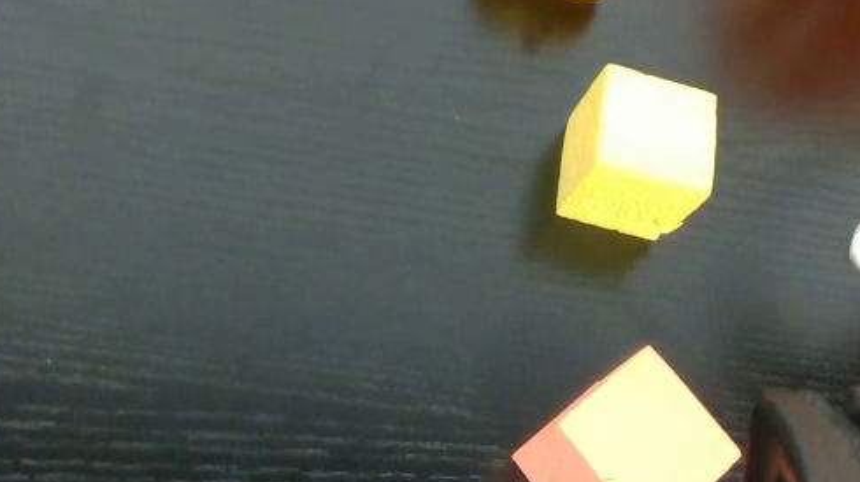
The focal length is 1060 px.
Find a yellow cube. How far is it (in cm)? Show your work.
Position in the image: (641, 135)
Opposite edges: (619, 230), (661, 79)
Apparent size = sqrt((661 - 619)^2 + (230 - 79)^2) = 157 px
Actual size: about 5.0 cm
Distance = focal length * actual size / apparent size = 1060 * 5.0 / 157 = 33.8 cm
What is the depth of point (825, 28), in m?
0.415
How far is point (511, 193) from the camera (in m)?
0.345
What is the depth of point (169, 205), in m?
0.314
